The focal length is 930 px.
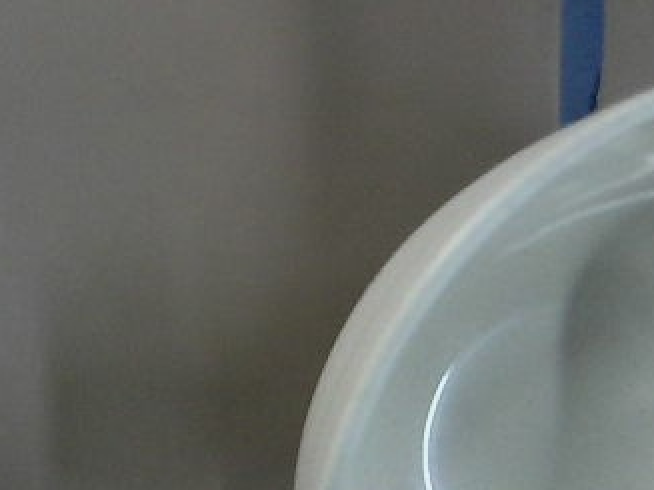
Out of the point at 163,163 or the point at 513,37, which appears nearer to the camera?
the point at 163,163

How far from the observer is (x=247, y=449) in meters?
0.210

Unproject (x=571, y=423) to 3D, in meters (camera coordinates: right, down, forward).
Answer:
(0.052, 0.039, 0.210)

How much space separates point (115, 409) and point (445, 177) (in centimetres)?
9.2

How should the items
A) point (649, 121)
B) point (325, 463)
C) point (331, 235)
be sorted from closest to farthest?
point (325, 463) < point (649, 121) < point (331, 235)

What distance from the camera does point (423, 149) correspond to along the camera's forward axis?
0.216 metres

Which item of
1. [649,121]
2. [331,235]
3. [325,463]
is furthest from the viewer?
[331,235]

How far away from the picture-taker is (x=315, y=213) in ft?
0.687

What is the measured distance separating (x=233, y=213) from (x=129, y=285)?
1.10 inches

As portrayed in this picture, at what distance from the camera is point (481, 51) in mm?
218

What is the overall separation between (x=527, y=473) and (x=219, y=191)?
9.1cm

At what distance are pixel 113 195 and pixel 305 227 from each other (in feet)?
0.143

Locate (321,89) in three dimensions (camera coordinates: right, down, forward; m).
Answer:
(-0.001, -0.035, 0.207)

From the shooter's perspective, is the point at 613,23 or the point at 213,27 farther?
the point at 613,23

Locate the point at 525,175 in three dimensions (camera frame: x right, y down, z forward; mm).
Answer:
(37, -13, 181)

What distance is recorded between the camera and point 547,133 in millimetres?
225

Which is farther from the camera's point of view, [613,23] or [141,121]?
[613,23]

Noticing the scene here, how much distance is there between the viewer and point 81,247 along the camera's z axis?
0.195 metres

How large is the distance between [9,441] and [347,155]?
0.098 m

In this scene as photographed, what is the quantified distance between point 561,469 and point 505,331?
0.034 metres

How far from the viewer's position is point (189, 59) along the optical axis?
7.78 inches

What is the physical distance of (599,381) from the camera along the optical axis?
210mm

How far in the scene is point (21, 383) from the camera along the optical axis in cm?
19.4
